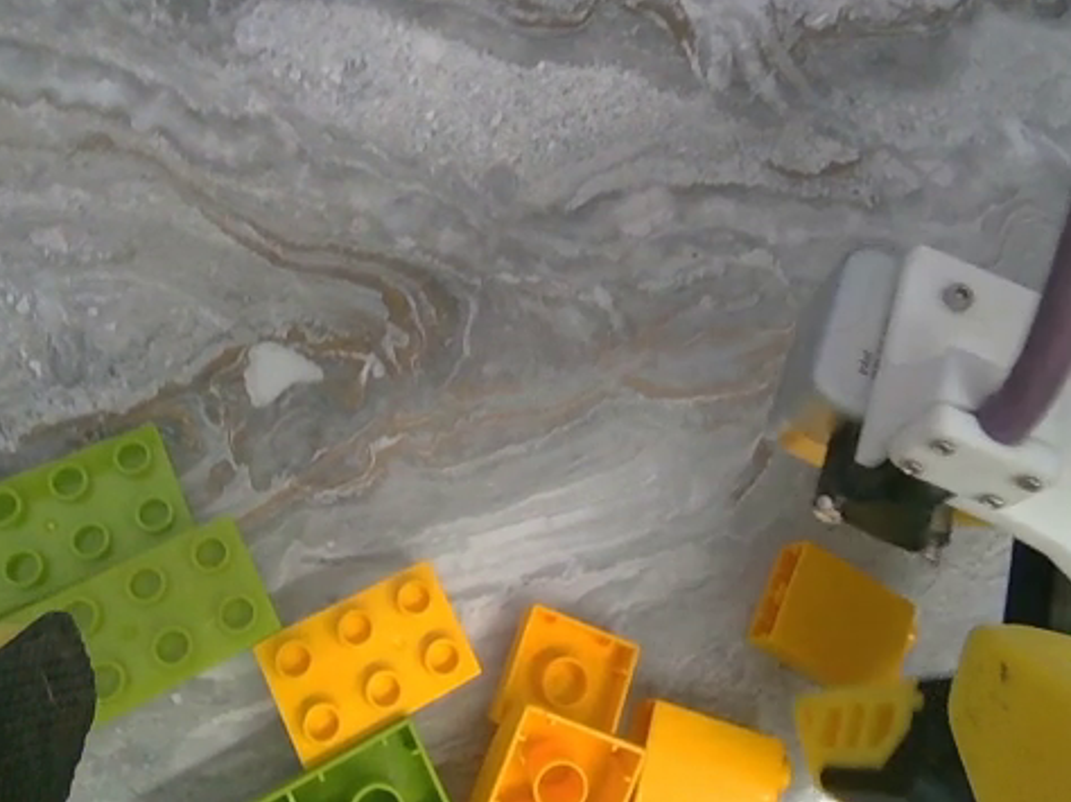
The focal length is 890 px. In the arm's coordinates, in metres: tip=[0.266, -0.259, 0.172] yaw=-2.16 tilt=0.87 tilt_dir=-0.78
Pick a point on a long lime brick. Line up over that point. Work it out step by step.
Long lime brick: pixel (28, 534)
Spot straight below the gripper: (389, 698)
Gap right in the image ≈ -0.091 m
Gap up in the image ≈ 0.038 m
Image right, in the arm's axes = (cos(yaw), sin(yaw)) = (cos(-2.16), sin(-2.16)) = (-0.556, -0.831)
Image up, in the arm's axes = (-sin(yaw), cos(yaw)) = (0.831, -0.556)
Move = gap right × image right + gap up × image up = -0.091 × (-0.556, -0.831) + 0.038 × (0.831, -0.556) = (0.082, 0.054) m
Target = tip + move = (0.266, -0.259) + (0.082, 0.054) = (0.348, -0.205) m
Length of the move = √(0.082² + 0.054²) = 0.098 m
Lined up before moving (within 0.02 m)? 0.098 ≥ 0.02, so no
